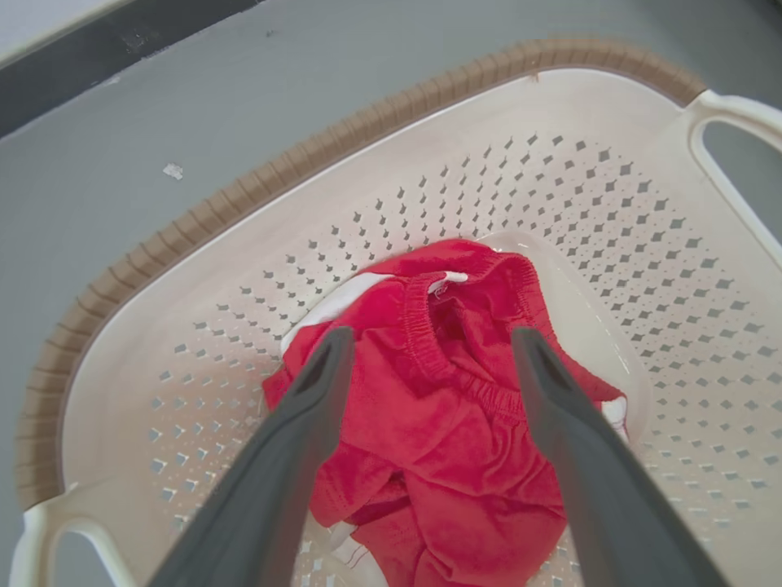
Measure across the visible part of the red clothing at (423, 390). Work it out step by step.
True span ≈ 19.1 cm
Edge pixels: (346, 282), (544, 561)
Span in pixels = √((544 − 346)² + (561 − 282)²) = 342 px
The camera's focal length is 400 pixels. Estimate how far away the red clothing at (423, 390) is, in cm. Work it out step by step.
Depth = focal length × true span ÷ span in pixels = 400 × 19.1 ÷ 342 = 22.3 cm
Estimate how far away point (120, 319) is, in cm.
13.5
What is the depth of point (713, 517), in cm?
17.9
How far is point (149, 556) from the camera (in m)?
0.14
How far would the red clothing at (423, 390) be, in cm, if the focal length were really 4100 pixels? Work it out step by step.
Depth = focal length × true span ÷ span in pixels = 4100 × 19.1 ÷ 342 = 229.0 cm
